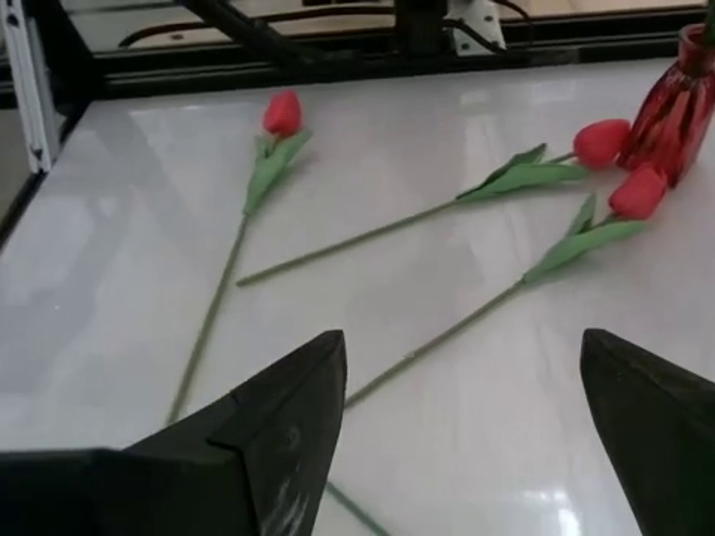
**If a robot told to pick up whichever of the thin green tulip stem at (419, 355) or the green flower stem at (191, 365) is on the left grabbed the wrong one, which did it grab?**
The thin green tulip stem.

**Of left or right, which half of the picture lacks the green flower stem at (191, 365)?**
Right.

